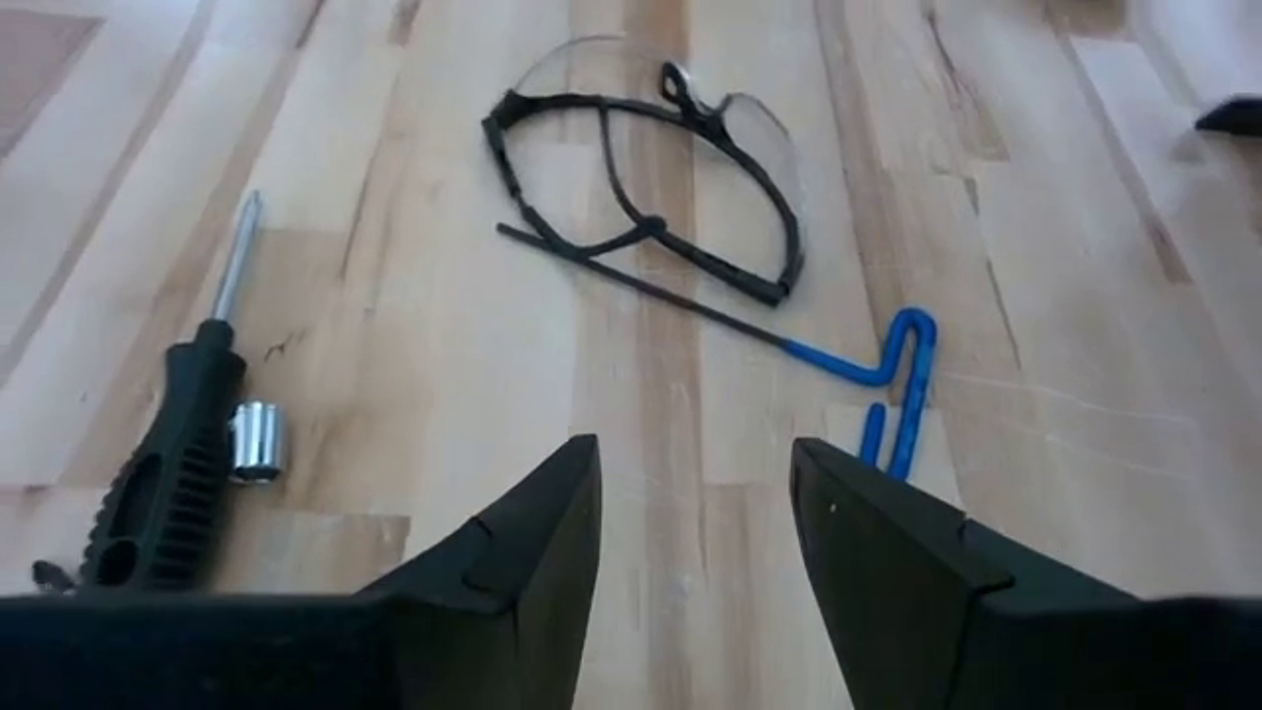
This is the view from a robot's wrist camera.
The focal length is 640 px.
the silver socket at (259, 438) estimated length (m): 0.024
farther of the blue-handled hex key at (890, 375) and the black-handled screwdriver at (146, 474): blue-handled hex key
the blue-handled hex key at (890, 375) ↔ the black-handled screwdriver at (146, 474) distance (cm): 23.4
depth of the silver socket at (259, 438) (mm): 186
